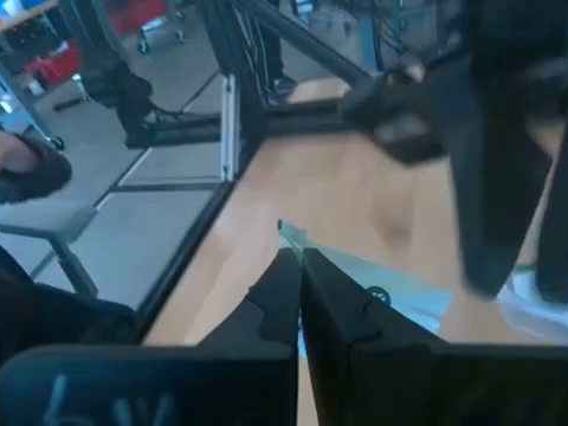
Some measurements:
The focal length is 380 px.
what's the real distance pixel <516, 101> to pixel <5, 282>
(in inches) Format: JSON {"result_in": 32.4}
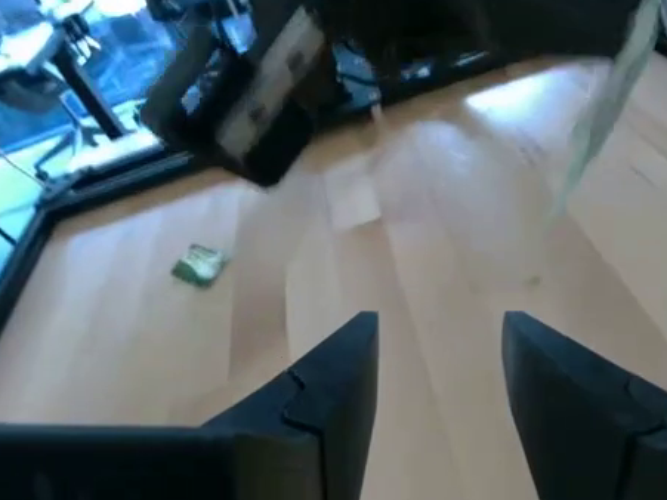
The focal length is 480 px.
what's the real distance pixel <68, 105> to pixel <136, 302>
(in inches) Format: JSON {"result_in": 104.3}
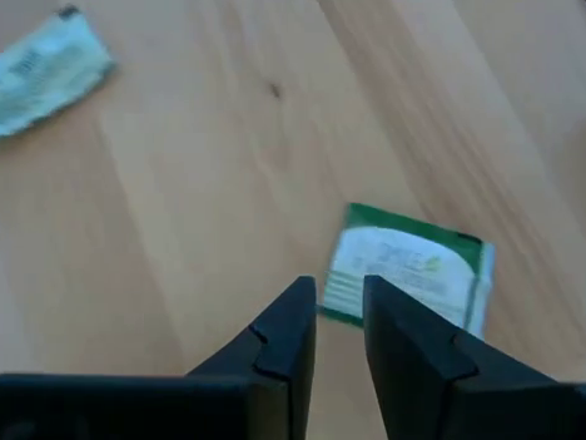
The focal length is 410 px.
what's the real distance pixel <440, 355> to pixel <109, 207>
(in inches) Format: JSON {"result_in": 4.9}
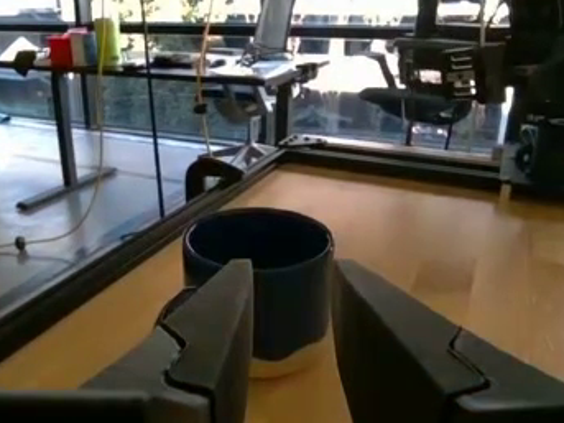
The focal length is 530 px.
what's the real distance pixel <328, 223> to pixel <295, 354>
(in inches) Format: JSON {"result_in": 11.0}
